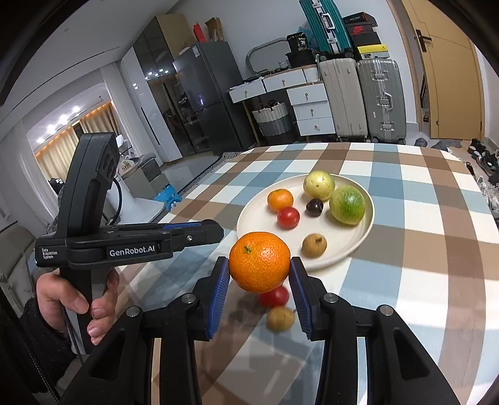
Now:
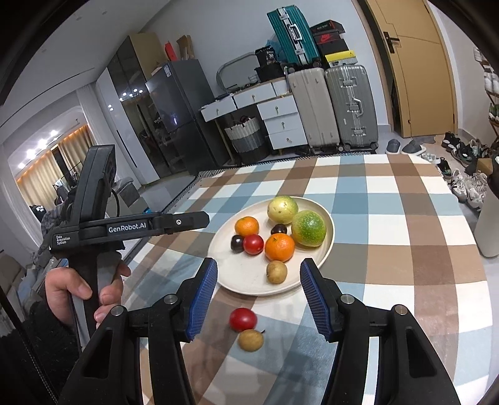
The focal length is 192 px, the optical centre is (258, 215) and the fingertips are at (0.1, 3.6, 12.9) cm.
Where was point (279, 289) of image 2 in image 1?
[316, 264]
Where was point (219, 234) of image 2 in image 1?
[248, 207]
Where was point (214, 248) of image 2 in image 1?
[244, 220]
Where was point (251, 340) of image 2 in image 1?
[281, 318]
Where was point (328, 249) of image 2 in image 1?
[367, 229]
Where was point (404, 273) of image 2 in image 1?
[439, 261]
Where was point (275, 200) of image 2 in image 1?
[313, 174]
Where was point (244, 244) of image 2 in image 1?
[278, 217]
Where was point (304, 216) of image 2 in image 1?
[345, 190]
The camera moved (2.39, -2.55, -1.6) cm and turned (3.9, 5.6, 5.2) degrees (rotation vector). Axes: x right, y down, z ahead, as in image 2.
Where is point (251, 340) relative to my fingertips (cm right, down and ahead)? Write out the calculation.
Match in image 1: (281, 318)
Lens distortion: too large to triangulate
Estimated depth ≈ 17.1 cm
Right of the camera ≈ -0.8 cm
Down from the camera ≈ 13.1 cm
Offset = (right, down, depth) - fingertips = (-0.8, 13.1, 17.1) - (0.1, 3.6, 12.9) = (-0.9, 9.5, 4.2) cm
Would closing now pinch that exact spot? no
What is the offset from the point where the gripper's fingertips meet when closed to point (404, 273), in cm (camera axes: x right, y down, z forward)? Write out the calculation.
Match in image 1: (439, 261)
Lens distortion: too large to triangulate
Estimated depth ≈ 17.9 cm
Right of the camera ≈ 18.1 cm
Down from the camera ≈ 7.2 cm
Offset = (right, down, depth) - fingertips = (18.1, 7.2, 17.9) - (0.1, 3.6, 12.9) = (18.0, 3.6, 5.0) cm
Would closing now pinch that exact spot? no
